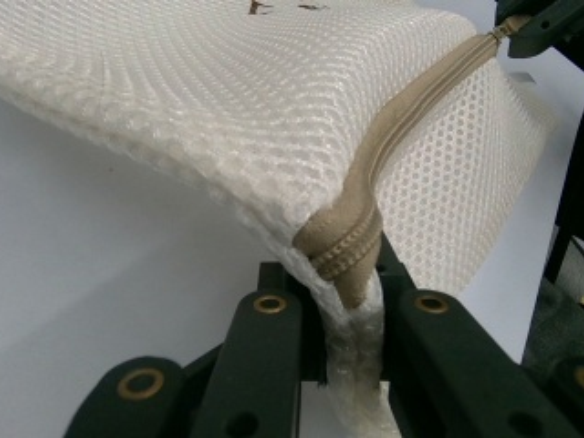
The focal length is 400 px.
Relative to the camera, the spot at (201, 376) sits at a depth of 62 mm.
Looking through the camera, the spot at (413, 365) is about 64 mm away.
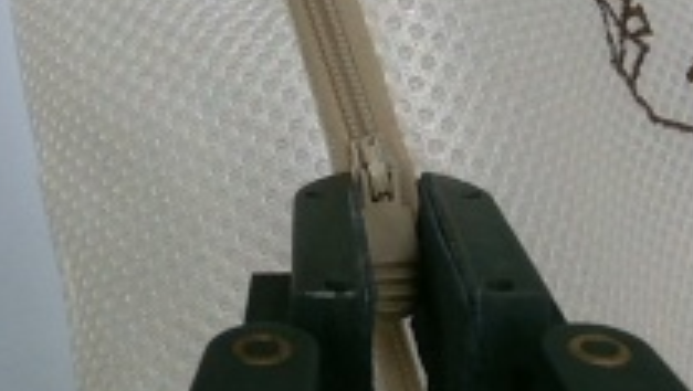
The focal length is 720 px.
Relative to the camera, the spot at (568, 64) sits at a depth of 159 mm.
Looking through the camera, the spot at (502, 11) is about 150 mm away.
